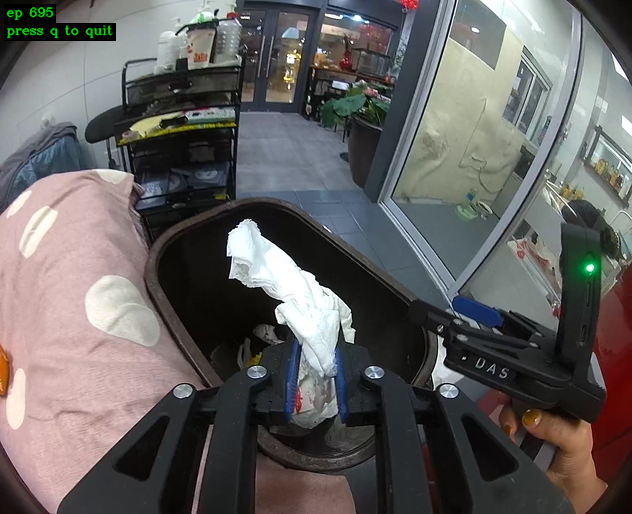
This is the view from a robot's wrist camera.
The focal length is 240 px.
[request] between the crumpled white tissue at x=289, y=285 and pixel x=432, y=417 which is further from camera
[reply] crumpled white tissue at x=289, y=285
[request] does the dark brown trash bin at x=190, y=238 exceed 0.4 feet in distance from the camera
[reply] yep
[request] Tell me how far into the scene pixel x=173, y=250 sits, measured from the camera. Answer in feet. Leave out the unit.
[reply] 0.8
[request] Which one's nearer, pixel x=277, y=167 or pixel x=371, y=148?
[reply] pixel x=371, y=148
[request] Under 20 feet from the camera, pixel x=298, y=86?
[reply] yep
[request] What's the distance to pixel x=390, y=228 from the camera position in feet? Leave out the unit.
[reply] 4.8
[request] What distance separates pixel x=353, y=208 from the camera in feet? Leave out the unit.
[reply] 5.2
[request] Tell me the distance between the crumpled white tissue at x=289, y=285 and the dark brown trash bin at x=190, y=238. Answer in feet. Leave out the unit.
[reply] 0.6
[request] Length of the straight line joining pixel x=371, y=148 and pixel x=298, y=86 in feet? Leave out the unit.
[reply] 9.1
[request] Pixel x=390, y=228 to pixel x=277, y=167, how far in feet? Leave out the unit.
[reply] 3.9
